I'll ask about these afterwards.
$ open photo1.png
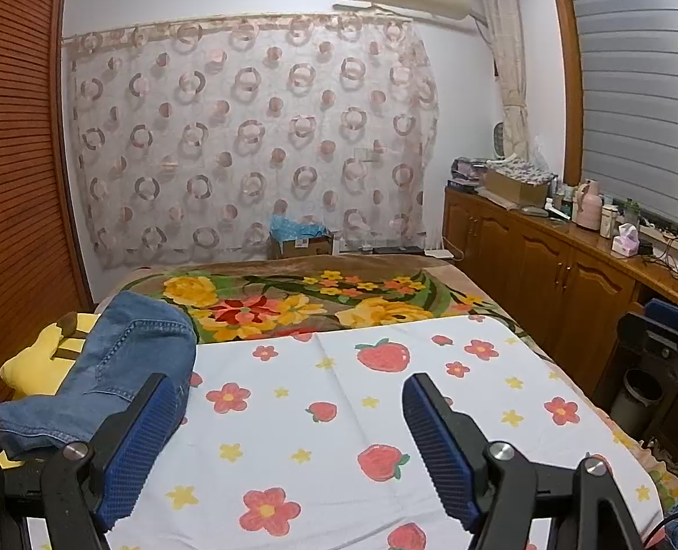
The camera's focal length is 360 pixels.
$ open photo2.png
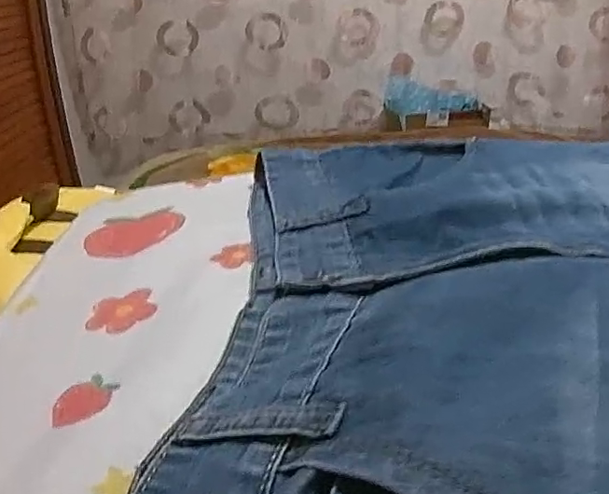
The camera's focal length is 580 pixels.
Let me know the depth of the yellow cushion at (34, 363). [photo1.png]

452 mm.

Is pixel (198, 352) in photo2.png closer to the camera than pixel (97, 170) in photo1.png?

Yes.

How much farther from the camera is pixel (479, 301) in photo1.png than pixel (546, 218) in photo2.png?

916 mm.

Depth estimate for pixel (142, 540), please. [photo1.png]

202 mm.

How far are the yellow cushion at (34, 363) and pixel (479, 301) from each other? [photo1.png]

1302 mm.

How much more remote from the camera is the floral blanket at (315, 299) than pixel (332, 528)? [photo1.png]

947 mm.

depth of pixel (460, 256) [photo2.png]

278 mm.

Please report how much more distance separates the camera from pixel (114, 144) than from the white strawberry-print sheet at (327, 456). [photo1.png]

1330 mm.

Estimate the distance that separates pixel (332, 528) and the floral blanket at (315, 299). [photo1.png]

958 mm.

